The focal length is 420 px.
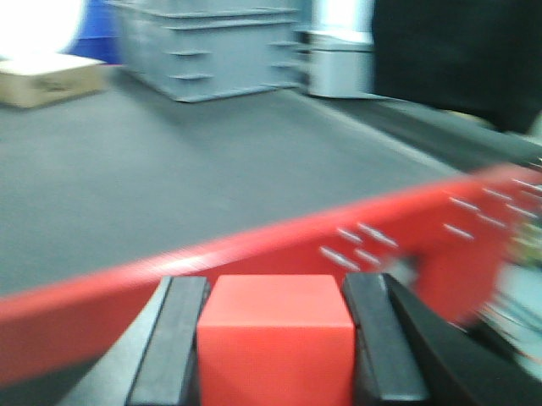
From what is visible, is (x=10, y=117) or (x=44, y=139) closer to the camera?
(x=44, y=139)

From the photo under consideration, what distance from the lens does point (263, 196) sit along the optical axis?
711 millimetres

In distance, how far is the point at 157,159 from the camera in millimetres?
839

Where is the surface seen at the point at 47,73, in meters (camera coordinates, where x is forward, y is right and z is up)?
(1.036, -0.547, 0.286)

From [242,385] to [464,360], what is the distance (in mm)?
44

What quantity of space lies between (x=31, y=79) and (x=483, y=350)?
3.808 ft

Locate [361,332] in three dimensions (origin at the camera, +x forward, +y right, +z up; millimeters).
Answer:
(86, 19, -30)

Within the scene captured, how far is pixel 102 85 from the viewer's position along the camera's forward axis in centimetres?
131.3

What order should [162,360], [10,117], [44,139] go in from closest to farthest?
[162,360] → [44,139] → [10,117]

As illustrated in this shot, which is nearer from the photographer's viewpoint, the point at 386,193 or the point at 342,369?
the point at 342,369

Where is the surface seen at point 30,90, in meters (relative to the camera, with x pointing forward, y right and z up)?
(1.027, -0.583, 0.240)

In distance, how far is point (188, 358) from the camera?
3.14 inches

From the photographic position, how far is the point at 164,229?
0.619 meters

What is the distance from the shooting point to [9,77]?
1.016 metres

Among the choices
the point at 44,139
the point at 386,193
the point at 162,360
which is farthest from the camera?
the point at 44,139

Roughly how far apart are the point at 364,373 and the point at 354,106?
1.122m

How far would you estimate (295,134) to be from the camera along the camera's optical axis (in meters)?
0.964

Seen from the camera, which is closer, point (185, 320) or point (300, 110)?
point (185, 320)

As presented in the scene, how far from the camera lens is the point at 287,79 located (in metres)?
1.246

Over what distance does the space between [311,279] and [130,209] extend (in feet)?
1.996

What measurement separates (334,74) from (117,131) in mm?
509

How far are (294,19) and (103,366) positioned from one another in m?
1.088

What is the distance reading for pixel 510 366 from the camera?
7.0 cm
